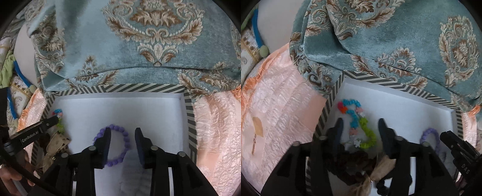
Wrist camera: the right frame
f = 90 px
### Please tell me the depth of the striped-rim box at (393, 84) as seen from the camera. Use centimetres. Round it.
16 centimetres.

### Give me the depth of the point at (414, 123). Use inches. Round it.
6 inches.

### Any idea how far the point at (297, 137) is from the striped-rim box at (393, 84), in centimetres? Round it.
19 centimetres.

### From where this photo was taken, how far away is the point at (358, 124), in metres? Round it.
0.15 metres.

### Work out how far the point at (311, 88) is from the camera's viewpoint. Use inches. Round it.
7 inches.

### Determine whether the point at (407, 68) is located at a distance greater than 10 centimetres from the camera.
Yes.

